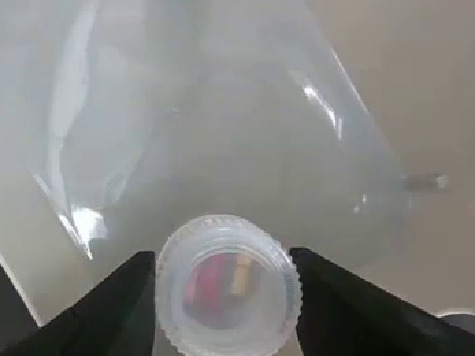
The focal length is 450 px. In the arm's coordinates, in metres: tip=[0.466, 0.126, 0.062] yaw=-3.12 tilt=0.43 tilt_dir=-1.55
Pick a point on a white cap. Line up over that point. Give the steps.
White cap: at (226, 275)
Where the gripper would land: (231, 270)
Error right in the picture ≈ -0.002 m
Error up in the picture ≈ 0.000 m
Picture right, in the arm's axes = (cos(yaw), sin(yaw)) = (cos(-3.12), sin(-3.12)) = (-1.000, -0.022)
Picture up, in the arm's axes = (-sin(yaw), cos(yaw)) = (0.022, -1.000)
Move = error right × picture right + error up × picture up = -0.002 × (-1.000, -0.022) + 0.000 × (0.022, -1.000) = (0.002, 0.000) m
Goal = tip + move = (0.466, 0.126) + (0.002, 0.000) = (0.468, 0.126) m
Length of the move = √(0.002² + 0.000²) = 0.002 m
Lined up to begin with (within 0.02 m)? 0.002 < 0.02, so yes
